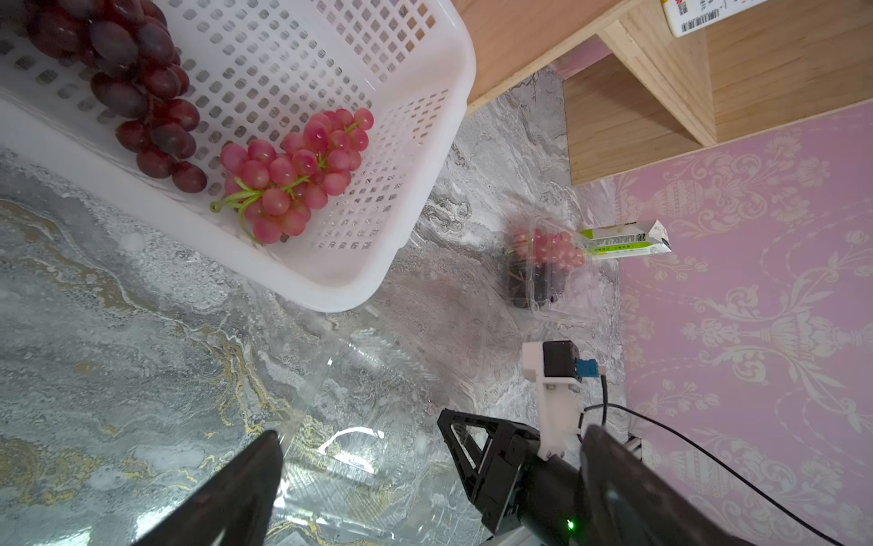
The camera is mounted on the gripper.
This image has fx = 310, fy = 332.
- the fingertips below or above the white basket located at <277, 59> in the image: Below.
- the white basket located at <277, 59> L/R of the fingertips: Left.
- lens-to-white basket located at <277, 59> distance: 26.3cm.
